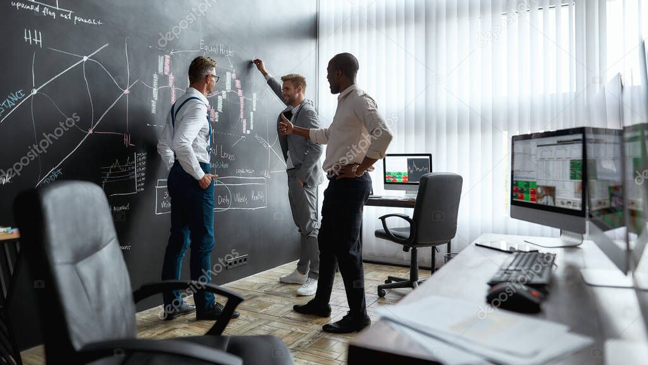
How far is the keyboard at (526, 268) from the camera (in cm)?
116.4
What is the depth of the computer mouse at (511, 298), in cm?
91.3
